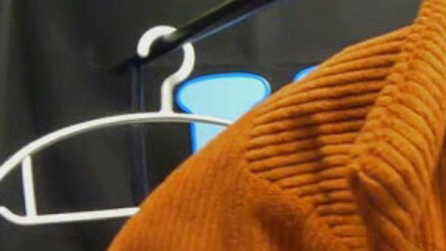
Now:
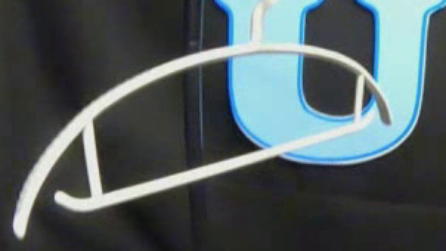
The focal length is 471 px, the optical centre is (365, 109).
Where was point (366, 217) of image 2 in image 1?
out of view
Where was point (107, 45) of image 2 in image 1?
[93, 144]
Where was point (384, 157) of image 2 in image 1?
hidden
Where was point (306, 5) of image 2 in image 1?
[253, 97]
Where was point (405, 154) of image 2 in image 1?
hidden
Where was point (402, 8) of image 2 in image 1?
hidden
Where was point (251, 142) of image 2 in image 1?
hidden
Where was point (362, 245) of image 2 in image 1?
out of view
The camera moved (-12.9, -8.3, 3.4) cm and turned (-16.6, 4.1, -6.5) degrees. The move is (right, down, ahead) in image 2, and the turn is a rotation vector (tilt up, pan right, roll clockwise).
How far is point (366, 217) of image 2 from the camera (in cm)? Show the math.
In image 1: out of view, so can't triangulate
Depth: about 70.5 cm
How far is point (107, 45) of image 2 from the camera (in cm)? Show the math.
In image 1: (93, 144)
Lens distortion: too large to triangulate
Depth: about 67.0 cm
